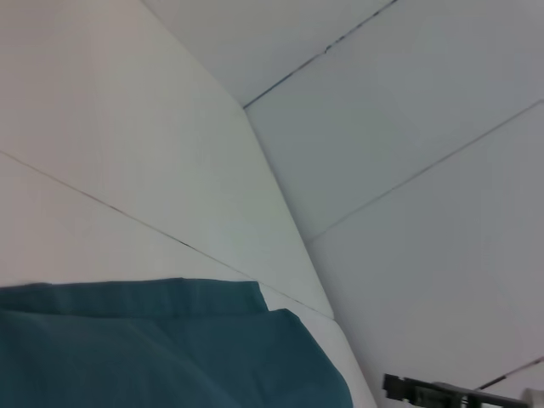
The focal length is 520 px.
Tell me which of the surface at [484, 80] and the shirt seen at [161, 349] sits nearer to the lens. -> shirt seen at [161, 349]
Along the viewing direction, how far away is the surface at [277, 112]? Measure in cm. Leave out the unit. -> 117.3
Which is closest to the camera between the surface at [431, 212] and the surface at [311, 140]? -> surface at [431, 212]
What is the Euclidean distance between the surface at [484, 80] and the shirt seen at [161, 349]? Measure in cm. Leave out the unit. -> 81.9
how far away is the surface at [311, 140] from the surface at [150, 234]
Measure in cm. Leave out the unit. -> 66.3
